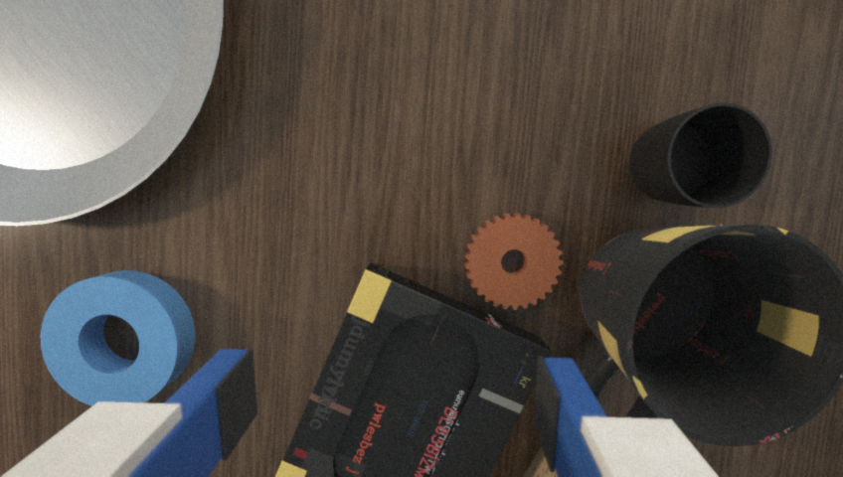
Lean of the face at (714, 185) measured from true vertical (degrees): 4 deg
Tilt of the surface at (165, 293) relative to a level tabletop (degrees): 90 deg
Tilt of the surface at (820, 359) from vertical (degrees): 5 deg
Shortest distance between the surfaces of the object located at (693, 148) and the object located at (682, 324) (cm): 0.9 cm
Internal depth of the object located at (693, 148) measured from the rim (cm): 4.0 cm
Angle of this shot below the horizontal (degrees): 84 deg
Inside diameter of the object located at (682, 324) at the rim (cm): 8.4 cm
